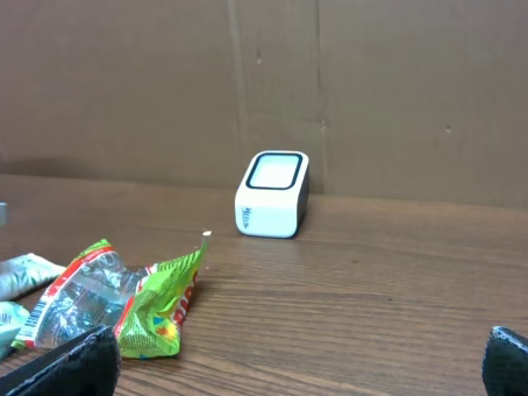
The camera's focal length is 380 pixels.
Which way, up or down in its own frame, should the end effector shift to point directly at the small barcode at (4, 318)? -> down
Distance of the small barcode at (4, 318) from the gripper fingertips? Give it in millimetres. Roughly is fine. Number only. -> 377
